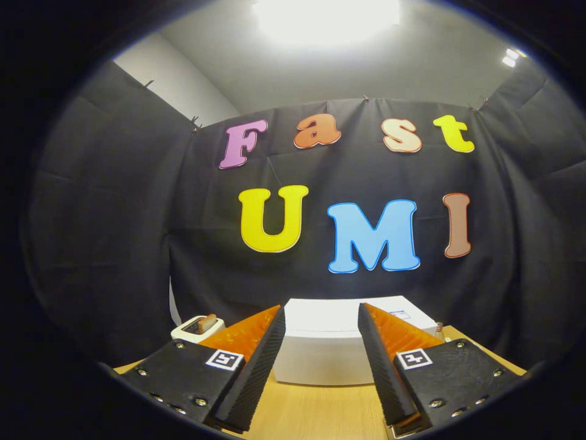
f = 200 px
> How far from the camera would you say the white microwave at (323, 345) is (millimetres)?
365 mm
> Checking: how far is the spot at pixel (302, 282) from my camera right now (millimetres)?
743 mm
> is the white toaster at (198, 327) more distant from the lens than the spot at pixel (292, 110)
no
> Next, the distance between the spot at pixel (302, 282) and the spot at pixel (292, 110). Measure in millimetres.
1025 mm
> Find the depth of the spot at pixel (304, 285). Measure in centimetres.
73.9 cm
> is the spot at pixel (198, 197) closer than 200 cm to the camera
yes
